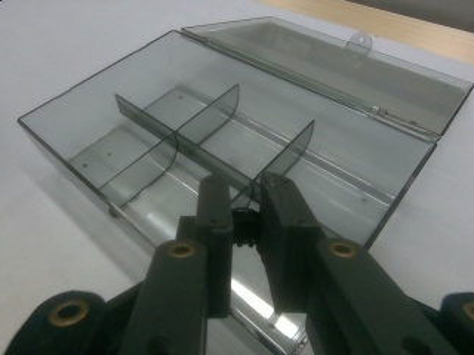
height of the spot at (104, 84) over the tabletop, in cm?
3.7 cm
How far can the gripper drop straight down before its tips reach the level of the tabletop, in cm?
6.8 cm
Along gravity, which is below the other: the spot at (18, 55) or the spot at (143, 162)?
The spot at (18, 55)
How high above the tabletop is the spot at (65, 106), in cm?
3.8 cm
